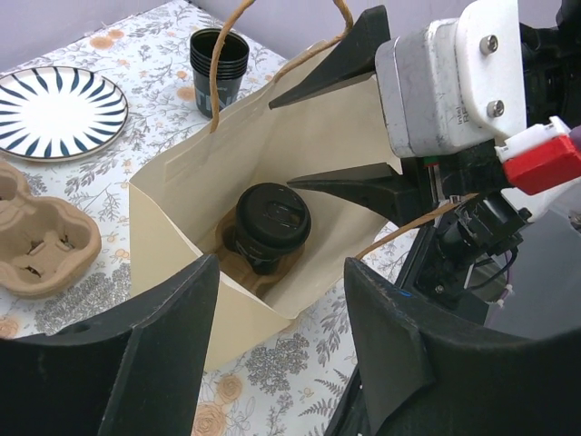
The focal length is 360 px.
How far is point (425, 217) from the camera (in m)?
0.187
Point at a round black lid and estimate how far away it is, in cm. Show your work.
Location: (273, 213)
Opposite edges: (237, 215), (309, 215)
Size in pixels = 309 - 237 = 72 px
Real size ~ 7.9 cm
Depth = focal length * real size / size in pixels = 360 * 7.9 / 72 = 39.5 cm
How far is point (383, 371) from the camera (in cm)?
9.2
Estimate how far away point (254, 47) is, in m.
0.773
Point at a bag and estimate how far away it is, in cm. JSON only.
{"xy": [257, 143], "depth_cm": 38.3}
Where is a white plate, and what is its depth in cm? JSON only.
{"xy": [61, 113], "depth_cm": 54.3}
